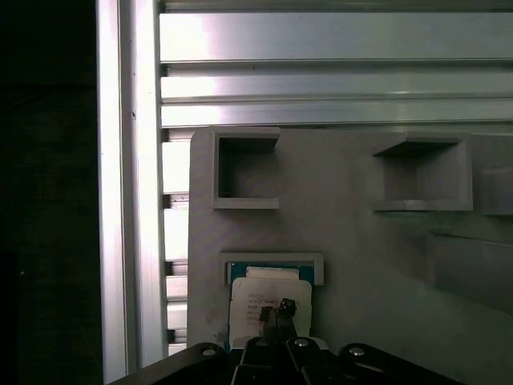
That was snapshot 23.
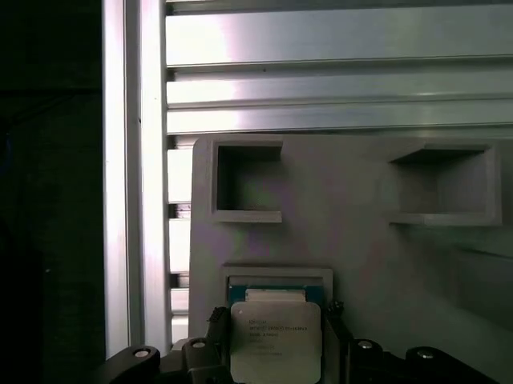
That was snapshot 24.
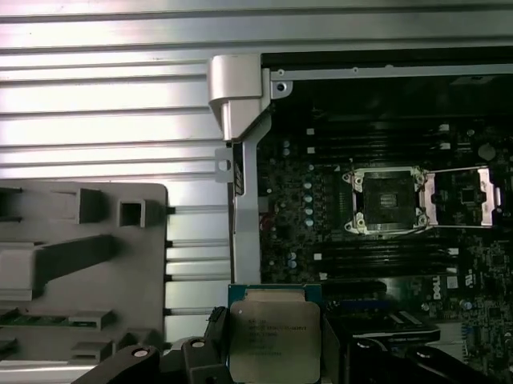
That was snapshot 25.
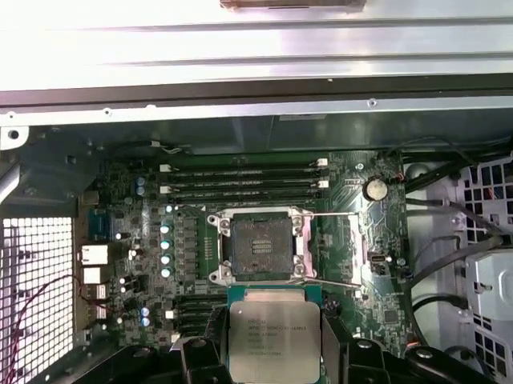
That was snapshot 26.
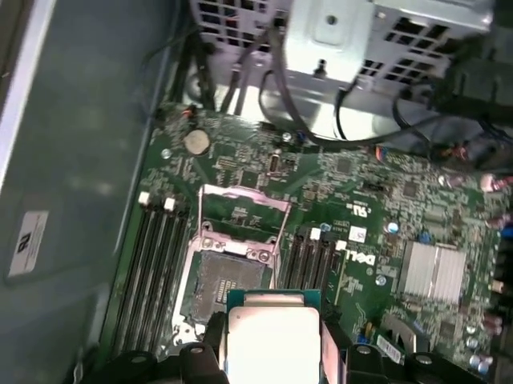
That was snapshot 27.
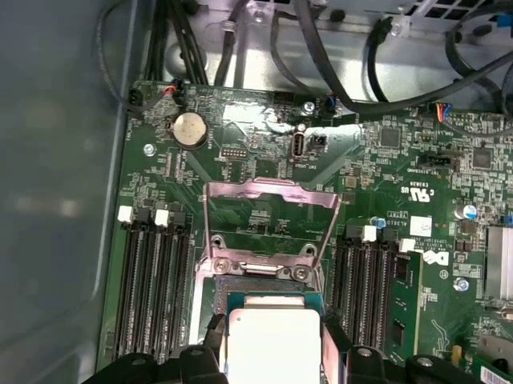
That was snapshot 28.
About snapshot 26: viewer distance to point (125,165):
31 cm.
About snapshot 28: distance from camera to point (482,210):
19 cm.
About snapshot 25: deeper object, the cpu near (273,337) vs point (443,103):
Point (443,103).
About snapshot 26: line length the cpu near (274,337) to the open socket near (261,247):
16 cm.
